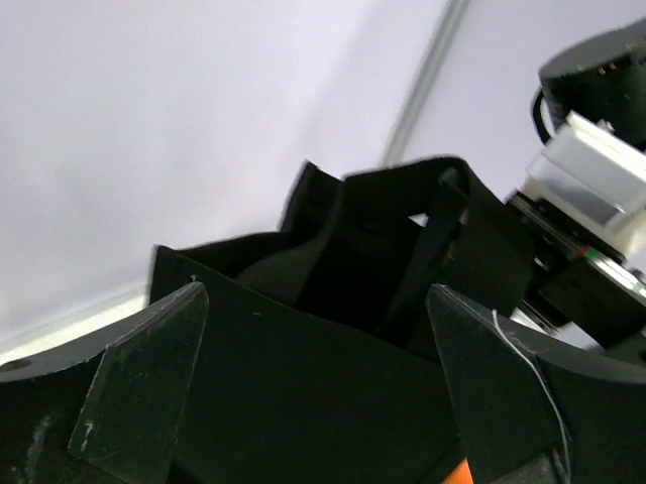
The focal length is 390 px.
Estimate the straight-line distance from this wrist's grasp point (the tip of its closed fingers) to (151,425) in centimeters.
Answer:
7.0

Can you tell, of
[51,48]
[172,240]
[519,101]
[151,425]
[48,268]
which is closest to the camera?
[151,425]

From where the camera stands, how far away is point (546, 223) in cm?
20.4

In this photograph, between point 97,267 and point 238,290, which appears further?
point 97,267

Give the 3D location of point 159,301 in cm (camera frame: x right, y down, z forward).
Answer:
(-5.2, 1.8, 12.3)

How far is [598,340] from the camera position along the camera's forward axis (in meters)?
0.210

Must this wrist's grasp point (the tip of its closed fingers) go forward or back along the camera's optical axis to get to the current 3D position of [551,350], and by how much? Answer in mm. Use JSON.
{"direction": "back", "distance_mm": 64}

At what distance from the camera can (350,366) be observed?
0.755 feet

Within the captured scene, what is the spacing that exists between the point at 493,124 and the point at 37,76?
0.745 m

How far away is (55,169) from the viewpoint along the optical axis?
1.301 ft

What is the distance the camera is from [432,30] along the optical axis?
0.767 meters

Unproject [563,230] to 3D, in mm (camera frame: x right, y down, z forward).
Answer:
(123, -8, 201)

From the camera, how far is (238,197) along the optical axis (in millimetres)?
635

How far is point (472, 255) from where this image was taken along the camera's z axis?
20.3 cm

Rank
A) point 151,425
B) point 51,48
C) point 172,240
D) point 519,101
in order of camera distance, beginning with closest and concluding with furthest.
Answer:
point 151,425 → point 51,48 → point 172,240 → point 519,101

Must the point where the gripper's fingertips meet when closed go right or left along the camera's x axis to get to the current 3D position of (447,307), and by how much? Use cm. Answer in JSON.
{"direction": "right", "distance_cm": 4.3}

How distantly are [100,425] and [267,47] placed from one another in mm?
515

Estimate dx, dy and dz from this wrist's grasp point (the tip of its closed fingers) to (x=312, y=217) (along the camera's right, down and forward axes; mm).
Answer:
(-9, -44, 200)

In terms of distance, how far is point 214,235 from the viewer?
2.130 ft

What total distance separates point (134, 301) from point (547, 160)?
21.74 inches

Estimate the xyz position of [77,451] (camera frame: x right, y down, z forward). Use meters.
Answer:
(-0.045, 0.037, 0.071)

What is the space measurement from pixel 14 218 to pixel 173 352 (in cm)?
39.4

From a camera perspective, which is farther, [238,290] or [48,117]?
[48,117]

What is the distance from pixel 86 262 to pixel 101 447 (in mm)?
487

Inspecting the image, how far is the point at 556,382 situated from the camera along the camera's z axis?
71mm

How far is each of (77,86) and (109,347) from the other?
0.379 metres

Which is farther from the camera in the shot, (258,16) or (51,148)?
(258,16)
